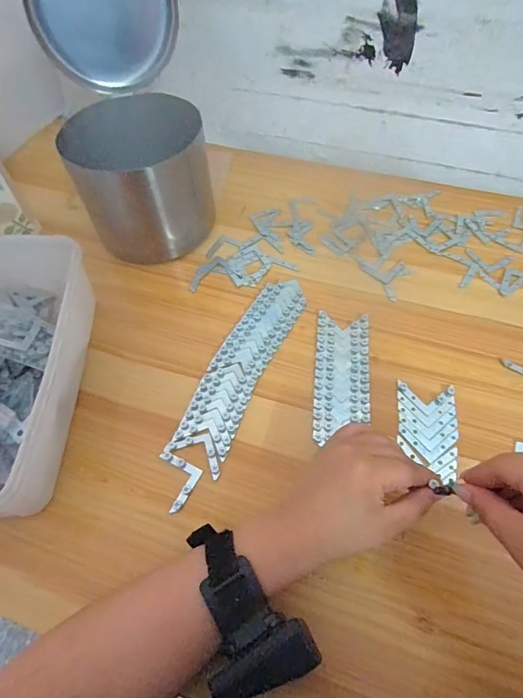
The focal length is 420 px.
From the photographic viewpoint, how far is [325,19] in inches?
18.14

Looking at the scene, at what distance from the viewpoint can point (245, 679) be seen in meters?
0.275

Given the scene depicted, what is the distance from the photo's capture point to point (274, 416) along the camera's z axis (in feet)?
1.296

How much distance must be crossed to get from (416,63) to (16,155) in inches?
21.75

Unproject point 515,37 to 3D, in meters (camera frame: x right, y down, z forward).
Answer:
(0.254, -0.310, 0.415)

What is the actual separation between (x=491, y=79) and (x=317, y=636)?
561mm

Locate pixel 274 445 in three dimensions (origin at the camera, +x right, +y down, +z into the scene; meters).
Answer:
(0.012, 0.088, 0.381)

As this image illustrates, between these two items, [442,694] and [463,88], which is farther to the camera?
[463,88]

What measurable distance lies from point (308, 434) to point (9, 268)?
0.356 meters

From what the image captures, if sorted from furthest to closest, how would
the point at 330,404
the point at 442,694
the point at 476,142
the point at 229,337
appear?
1. the point at 476,142
2. the point at 229,337
3. the point at 330,404
4. the point at 442,694

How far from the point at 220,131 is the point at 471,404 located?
0.491 metres

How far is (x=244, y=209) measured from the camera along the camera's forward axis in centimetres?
54.9

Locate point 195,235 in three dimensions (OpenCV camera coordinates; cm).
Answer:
(-7.8, -13.4, 49.2)

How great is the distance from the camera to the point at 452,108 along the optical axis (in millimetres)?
485

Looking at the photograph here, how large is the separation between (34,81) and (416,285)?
0.601 meters

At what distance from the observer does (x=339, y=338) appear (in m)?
0.434

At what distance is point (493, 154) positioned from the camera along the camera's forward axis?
514 mm

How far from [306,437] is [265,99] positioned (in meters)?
0.441

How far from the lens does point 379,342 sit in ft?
1.419

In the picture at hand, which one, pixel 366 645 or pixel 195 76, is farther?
pixel 195 76

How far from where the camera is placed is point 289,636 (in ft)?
0.923

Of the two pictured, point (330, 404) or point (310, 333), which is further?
point (310, 333)

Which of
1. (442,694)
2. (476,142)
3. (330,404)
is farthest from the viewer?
(476,142)
